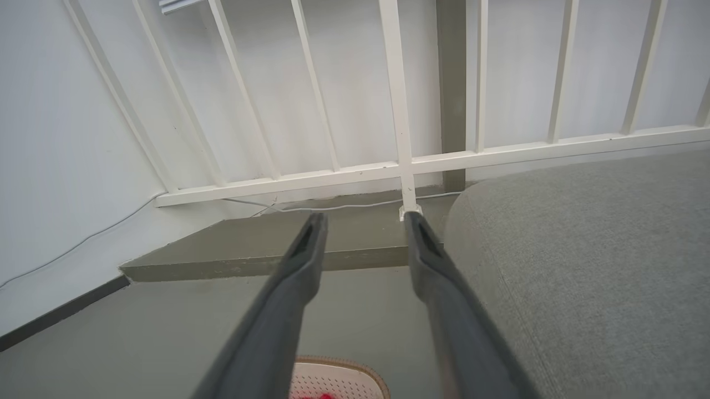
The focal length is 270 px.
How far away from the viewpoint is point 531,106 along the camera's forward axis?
827 millimetres

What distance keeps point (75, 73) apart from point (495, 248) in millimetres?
1076

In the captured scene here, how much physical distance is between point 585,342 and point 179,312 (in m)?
0.921

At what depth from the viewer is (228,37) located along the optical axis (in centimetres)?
64.4

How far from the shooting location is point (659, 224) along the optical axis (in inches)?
10.34

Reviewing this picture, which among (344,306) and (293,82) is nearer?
(344,306)

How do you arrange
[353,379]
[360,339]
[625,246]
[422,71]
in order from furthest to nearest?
1. [422,71]
2. [360,339]
3. [353,379]
4. [625,246]

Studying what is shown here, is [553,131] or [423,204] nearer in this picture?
[553,131]

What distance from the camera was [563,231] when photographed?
30.2 centimetres

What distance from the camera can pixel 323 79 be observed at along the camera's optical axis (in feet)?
2.975

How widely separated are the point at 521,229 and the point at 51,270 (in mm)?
1231

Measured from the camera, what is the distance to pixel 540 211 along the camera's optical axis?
0.341 m

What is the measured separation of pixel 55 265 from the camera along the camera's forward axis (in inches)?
30.84

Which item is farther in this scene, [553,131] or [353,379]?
[553,131]

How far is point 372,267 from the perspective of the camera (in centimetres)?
78.0

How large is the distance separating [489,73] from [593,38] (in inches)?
11.36

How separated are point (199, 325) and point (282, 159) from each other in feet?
2.034

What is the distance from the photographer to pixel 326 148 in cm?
102.3

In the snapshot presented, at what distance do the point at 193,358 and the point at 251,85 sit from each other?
83.5cm

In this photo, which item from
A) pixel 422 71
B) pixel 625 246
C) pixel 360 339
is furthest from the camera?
pixel 422 71

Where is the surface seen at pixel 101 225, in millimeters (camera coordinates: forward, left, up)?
(831, 805, -83)

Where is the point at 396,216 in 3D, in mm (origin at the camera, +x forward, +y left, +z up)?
(862, -132, -54)

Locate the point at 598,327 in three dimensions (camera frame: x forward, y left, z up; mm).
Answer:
(209, -195, -103)
